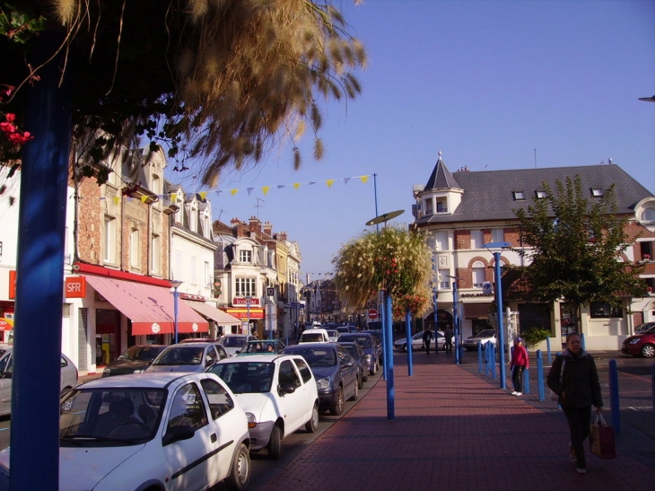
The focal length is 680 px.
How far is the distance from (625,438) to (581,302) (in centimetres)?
1935

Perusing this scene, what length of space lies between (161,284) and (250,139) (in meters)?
32.4

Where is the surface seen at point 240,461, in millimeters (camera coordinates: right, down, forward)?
(-988, 2442, 7652)

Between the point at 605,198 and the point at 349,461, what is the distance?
25.1 meters

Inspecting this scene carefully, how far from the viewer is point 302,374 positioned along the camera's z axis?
12086mm

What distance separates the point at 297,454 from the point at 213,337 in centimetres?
3854

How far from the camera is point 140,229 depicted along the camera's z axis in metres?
33.4

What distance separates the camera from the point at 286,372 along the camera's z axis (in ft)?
36.9

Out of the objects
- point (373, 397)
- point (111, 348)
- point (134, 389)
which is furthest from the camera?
point (111, 348)

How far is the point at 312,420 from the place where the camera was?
12.1 m

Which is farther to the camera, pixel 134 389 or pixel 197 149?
pixel 134 389

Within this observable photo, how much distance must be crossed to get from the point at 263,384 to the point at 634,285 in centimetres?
2290

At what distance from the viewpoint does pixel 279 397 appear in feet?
33.8

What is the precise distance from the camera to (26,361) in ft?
11.7

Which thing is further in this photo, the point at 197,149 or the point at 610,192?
the point at 610,192

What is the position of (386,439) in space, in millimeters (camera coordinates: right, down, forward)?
(964, 3180, 11117)

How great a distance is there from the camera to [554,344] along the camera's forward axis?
117 feet

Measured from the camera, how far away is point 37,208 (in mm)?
3701

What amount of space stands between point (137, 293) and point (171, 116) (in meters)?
27.6

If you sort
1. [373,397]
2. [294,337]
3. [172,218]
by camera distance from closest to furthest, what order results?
[373,397]
[172,218]
[294,337]

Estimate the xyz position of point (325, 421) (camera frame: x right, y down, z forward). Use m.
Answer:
(-0.05, 3.55, 13.68)

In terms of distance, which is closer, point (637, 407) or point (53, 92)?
point (53, 92)

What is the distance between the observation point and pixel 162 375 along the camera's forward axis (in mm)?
7277
